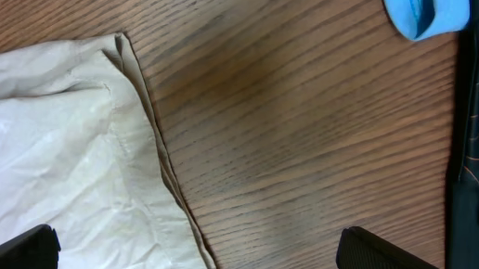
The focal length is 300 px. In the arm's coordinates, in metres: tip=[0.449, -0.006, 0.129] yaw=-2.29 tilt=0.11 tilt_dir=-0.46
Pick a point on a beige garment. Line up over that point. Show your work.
Beige garment: pixel (32, 150)
Going straight down, the gripper lands at: (203, 120)
Error right in the image ~ -0.136 m
Error up in the image ~ -0.027 m
Image right, in the arm's axes = (cos(yaw), sin(yaw)) = (cos(-2.29), sin(-2.29)) = (-0.659, -0.752)
Image up, in the arm's axes = (-sin(yaw), cos(yaw)) = (0.752, -0.659)
Move = error right * image right + error up * image up = -0.136 * (-0.659, -0.752) + (-0.027) * (0.752, -0.659) = (0.069, 0.120) m
Target = tip + move = (0.449, -0.006) + (0.069, 0.120) = (0.518, 0.114) m
Distance to move = sqrt(0.069**2 + 0.120**2) = 0.138 m
Lined up already (within 0.02 m)? 0.138 >= 0.02, so no
